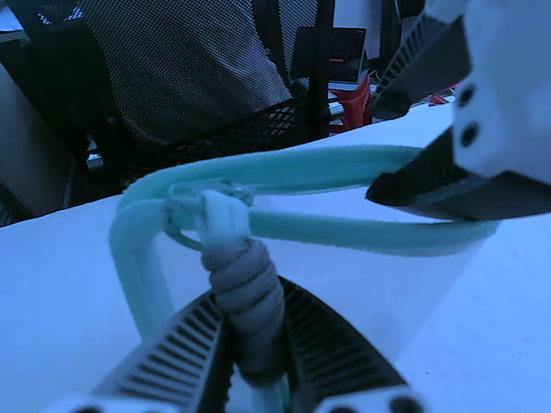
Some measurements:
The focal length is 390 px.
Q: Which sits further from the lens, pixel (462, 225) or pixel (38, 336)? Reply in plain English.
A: Pixel (38, 336) lies farther out.
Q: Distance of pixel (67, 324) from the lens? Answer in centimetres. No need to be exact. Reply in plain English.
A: Somewhere near 31 centimeters.
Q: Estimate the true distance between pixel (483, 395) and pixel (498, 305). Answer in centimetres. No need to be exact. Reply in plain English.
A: roughly 7 centimeters
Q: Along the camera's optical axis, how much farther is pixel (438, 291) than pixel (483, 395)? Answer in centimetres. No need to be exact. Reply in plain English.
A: Estimated 6 centimeters.
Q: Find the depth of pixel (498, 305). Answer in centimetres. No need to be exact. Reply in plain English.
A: 30 centimeters, roughly.
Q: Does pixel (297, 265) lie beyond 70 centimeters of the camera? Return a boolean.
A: false
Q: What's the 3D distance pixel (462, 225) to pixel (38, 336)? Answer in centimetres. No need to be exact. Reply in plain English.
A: 32 centimeters or so.
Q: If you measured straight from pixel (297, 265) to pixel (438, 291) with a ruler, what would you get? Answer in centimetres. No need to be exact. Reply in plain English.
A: It comes to 11 centimeters.
